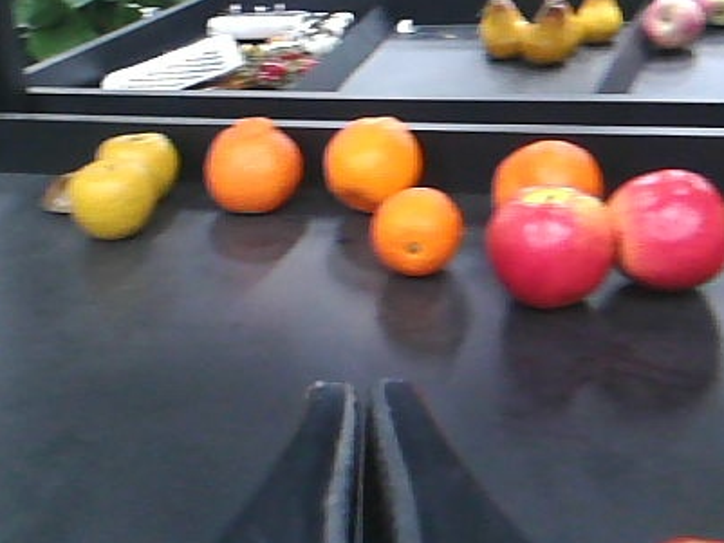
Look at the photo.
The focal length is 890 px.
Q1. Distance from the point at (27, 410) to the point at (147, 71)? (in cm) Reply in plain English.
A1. The segment joining the point at (147, 71) and the point at (27, 410) has a length of 87.6 centimeters.

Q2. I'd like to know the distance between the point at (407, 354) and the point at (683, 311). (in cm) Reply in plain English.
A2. As the crow flies, the point at (407, 354) to the point at (683, 311) is 21.1 centimeters.

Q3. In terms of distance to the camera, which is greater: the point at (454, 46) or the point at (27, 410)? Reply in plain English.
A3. Of the pair the point at (454, 46) and the point at (27, 410), the one farther out is the point at (454, 46).

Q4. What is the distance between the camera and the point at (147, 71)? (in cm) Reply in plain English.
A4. The point at (147, 71) sits 138.4 centimeters from the camera.

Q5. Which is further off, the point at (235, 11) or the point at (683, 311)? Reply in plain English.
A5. When the point at (235, 11) and the point at (683, 311) are compared by camera distance, the farther is the point at (235, 11).

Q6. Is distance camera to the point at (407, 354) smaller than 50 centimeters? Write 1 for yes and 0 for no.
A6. 0

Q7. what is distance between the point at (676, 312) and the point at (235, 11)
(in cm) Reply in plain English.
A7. The point at (235, 11) lies at a distance from the point at (676, 312) of about 112.2 centimeters.

